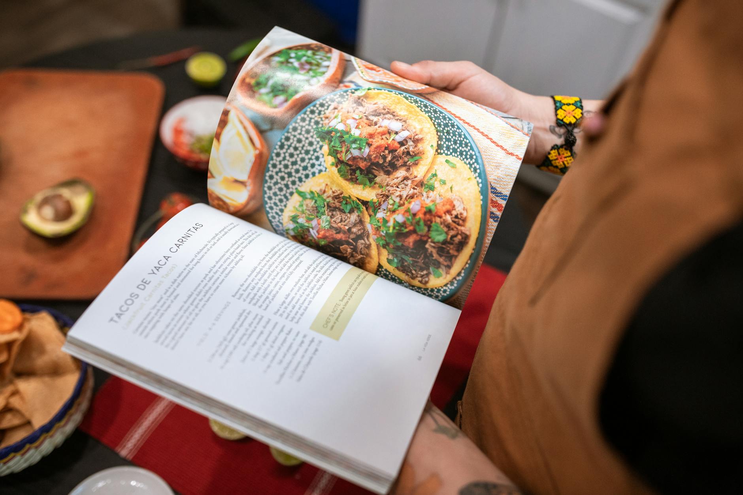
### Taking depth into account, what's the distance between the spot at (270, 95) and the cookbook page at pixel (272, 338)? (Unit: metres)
0.17 m

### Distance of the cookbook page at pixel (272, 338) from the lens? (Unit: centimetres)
34 cm

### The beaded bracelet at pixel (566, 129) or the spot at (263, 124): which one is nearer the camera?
the spot at (263, 124)

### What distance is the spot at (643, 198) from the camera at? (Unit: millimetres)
221 mm

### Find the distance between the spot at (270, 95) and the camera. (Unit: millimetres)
401 mm

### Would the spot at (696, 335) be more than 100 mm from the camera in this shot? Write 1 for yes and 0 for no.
1

